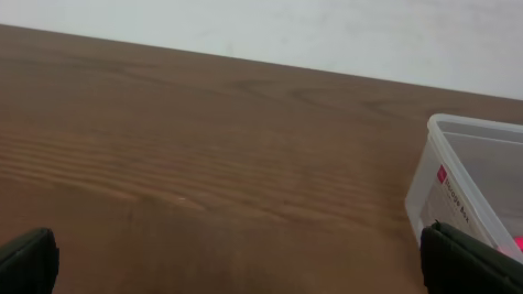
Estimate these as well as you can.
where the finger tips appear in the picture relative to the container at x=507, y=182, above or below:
below
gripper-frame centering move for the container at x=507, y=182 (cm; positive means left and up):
[-25.3, -14.2]
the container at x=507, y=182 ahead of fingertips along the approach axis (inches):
8.5
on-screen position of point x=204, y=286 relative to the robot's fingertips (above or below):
below
